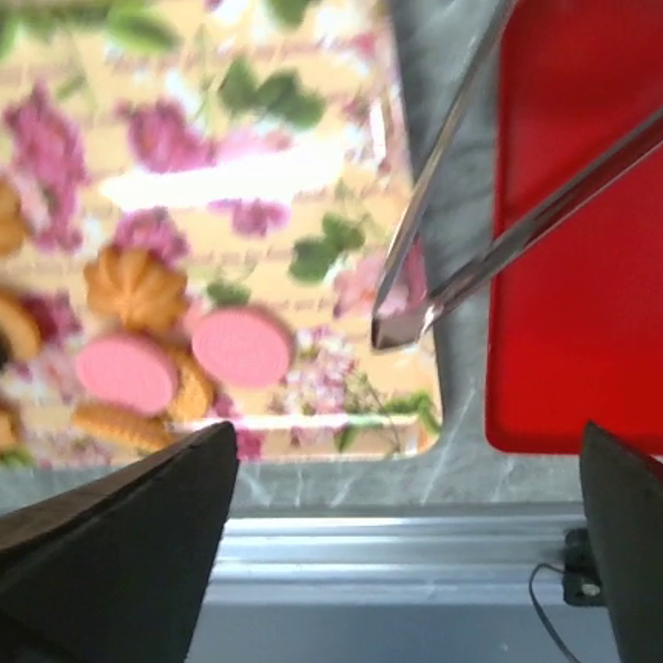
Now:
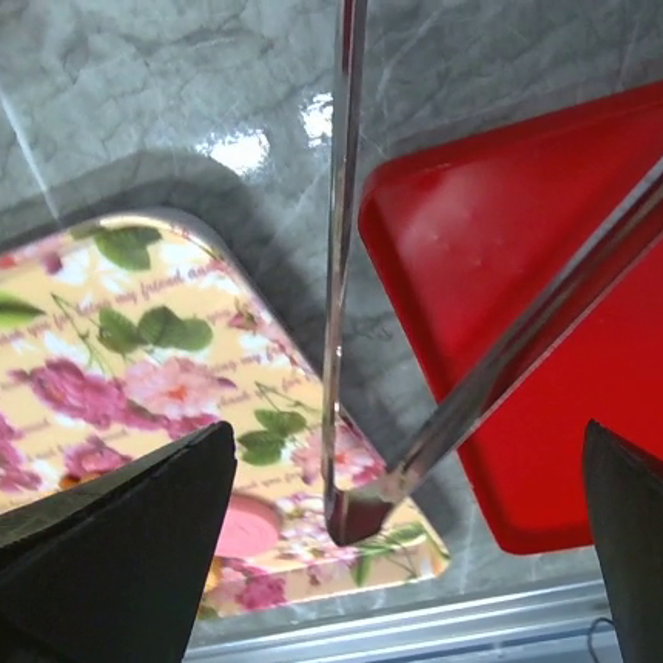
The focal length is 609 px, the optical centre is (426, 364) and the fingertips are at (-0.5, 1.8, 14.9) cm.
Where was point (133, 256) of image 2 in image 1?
[291, 9]
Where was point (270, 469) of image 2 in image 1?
[309, 289]
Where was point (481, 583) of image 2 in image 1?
[445, 494]
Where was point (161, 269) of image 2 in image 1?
[310, 30]
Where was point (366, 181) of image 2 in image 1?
out of view
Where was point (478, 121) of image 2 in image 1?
out of view
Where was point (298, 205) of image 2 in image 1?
[451, 5]
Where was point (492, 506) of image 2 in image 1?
[491, 395]
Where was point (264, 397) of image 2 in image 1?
[340, 199]
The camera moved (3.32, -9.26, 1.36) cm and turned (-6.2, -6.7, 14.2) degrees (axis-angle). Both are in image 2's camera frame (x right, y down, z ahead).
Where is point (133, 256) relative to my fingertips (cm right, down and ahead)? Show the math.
In image 1: (291, 9)
Lens distortion: small
Without the rotation = (291, 9) rotated by (6.2, 6.7, -14.2) degrees = (263, -35)
Parallax in y = -35 − 256 = -291 px
Pixels from centre = -35 − 364 = -399 px
Depth = (focal length × move down − pixels from centre × move ahead) ÷ parallax = (609 × (-9.26) − (-399) × 1.36) ÷ (-291) = (-5639.34 − (-542.64)) ÷ (-291) = -5096.7 ÷ (-291) = 17.5 cm
Right of the camera = (x − centre x) × depth ÷ focal length = (133 − 426) × 17.5 ÷ 609 = -8.4 cm
Down from the camera = (y − centre y) × depth ÷ focal length = (256 − 364) × 17.5 ÷ 609 = -3.1 cm
Offset = (right, down, depth) − fingertips = (-8.4, -3.1, 17.5) − (-0.5, 1.8, 14.9) = (-7.9, -4.9, 2.6) cm
Between the fingers? no
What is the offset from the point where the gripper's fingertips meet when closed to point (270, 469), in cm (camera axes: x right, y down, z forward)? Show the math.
In image 1: (309, 289)
Lens distortion: small
Without the rotation = (309, 289) rotated by (6.2, 6.7, -14.2) degrees = (357, 246)
Parallax in y = 246 − 469 = -223 px
Pixels from centre = 246 − 364 = -118 px
Depth = (focal length × move down − pixels from centre × move ahead) ÷ parallax = (609 × (-9.26) − (-118) × 1.36) ÷ (-223) = (-5639.34 − (-160.48)) ÷ (-223) = -5478.86 ÷ (-223) = 24.6 cm
Right of the camera = (x − centre x) × depth ÷ focal length = (270 − 426) × 24.6 ÷ 609 = -6.3 cm
Down from the camera = (y − centre y) × depth ÷ focal length = (469 − 364) × 24.6 ÷ 609 = 4.2 cm
Offset = (right, down, depth) − fingertips = (-6.3, 4.2, 24.6) − (-0.5, 1.8, 14.9) = (-5.8, 2.4, 9.7) cm
Between the fingers? no
